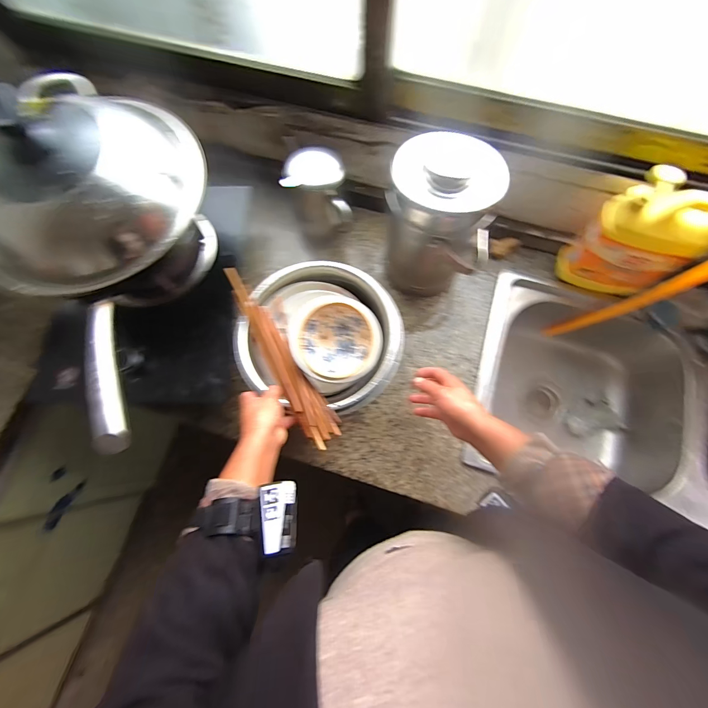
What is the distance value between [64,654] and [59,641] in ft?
0.182

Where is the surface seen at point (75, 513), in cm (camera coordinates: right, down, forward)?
(-80.2, 45.9, 95.0)

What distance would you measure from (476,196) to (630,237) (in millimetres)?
280

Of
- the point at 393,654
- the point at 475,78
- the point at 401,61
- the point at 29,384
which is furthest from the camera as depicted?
the point at 29,384

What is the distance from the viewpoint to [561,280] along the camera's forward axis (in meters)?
0.671

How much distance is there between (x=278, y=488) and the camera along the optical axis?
347mm

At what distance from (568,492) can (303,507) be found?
3.510 ft

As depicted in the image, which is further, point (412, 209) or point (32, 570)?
point (32, 570)

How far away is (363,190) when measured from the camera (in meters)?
0.705

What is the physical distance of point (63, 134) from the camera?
0.425 meters

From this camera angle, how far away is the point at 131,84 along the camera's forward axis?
0.669 meters

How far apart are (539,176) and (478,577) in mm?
632

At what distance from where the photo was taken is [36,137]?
39.6 centimetres

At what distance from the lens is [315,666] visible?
17.8cm

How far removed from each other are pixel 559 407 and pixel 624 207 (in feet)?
1.557

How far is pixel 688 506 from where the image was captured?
1.881 feet

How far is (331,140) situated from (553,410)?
78.5 cm

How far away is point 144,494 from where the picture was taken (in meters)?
1.255

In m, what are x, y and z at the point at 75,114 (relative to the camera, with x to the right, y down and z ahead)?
(-0.369, -0.318, 0.438)

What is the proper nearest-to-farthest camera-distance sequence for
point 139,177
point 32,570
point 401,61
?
point 139,177
point 401,61
point 32,570

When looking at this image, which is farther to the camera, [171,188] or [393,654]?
[171,188]

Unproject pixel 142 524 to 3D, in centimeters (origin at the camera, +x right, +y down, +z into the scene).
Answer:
(-80.9, 65.3, 126.5)

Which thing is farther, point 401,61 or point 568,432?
point 568,432
